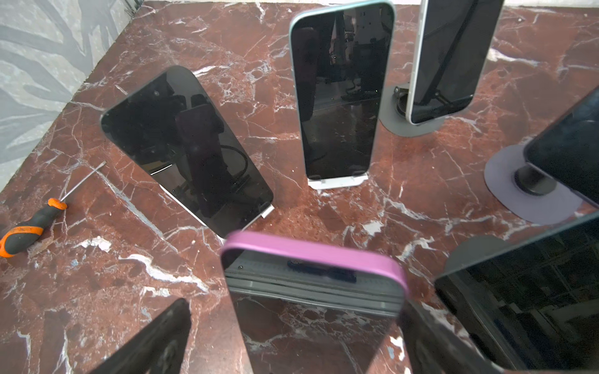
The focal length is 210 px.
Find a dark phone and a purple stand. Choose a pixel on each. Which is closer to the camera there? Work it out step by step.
Dark phone: at (167, 126), depth ~ 15.7 cm
Purple stand: at (500, 170), depth ~ 23.4 cm
Depths: 15.7 < 23.4
Answer: dark phone
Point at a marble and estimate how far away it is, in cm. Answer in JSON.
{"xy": [125, 255], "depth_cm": 25.9}
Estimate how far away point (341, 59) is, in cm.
15.3
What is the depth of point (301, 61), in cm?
15.4
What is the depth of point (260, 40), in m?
0.372
